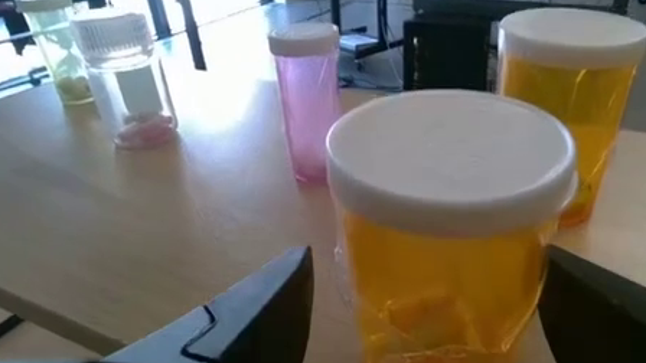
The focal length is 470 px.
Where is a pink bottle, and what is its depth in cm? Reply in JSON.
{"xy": [306, 98], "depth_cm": 17.7}
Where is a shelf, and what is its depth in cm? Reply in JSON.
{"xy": [87, 234], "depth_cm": 17.1}
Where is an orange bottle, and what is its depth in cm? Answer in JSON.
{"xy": [450, 247], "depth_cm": 7.6}
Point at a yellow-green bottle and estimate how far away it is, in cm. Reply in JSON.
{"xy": [48, 46], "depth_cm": 26.6}
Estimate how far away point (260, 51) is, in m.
3.59
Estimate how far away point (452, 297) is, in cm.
8.1
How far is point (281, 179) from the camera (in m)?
0.20
